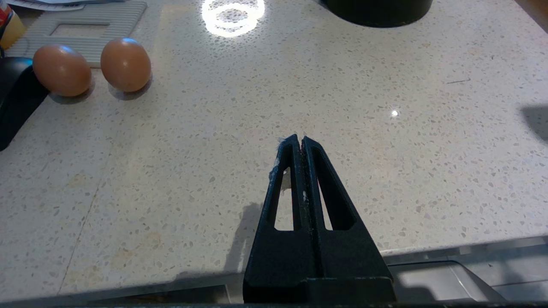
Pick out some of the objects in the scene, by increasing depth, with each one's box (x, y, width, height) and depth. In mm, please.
1. brown egg: [33, 44, 58, 52]; 255 mm
2. brown egg: [101, 38, 50, 54]; 255 mm
3. gray ridged trivet: [6, 0, 141, 68]; 345 mm

